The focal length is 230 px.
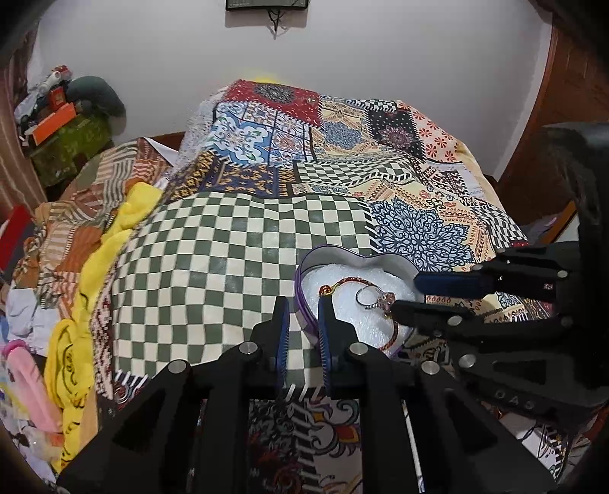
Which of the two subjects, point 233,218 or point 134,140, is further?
point 134,140

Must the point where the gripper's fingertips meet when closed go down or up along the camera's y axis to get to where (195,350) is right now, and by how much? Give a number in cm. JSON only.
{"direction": "down", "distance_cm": 4.0}

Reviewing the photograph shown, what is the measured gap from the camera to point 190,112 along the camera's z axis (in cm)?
109.7

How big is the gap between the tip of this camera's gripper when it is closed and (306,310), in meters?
0.03

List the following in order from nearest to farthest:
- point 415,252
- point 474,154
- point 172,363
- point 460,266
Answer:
point 172,363
point 460,266
point 415,252
point 474,154

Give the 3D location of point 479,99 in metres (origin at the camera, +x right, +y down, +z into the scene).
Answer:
(1.253, -1.047, 1.082)

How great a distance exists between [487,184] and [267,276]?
63.4 cm

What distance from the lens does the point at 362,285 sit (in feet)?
0.57

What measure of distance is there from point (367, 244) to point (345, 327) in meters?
0.14

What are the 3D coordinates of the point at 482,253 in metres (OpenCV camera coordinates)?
(0.197, 0.009, 0.205)

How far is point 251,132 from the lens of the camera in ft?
1.31

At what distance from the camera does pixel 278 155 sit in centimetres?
38.9

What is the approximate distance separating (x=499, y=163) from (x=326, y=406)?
2436 mm

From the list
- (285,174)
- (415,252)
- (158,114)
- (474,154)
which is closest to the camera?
(415,252)

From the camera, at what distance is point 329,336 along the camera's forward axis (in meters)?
0.09

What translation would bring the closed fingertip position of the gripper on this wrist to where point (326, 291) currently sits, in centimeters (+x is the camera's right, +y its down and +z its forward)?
(1.5, -0.2, 3.4)

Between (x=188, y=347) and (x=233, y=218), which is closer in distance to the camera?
(x=188, y=347)

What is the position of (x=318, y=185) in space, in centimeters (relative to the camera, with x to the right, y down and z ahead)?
(1.7, -7.7, 29.6)

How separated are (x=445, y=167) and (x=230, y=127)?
1.747 feet

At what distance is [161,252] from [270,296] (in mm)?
103

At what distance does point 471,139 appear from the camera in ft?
4.48

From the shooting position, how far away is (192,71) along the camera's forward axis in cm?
90.3

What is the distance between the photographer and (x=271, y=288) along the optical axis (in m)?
0.18

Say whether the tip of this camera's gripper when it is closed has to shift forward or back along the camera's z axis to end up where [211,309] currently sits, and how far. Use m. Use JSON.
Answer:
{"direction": "forward", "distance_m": 0.024}

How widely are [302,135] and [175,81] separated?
1100mm

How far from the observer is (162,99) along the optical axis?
982 millimetres

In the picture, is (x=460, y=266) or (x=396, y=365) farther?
(x=460, y=266)
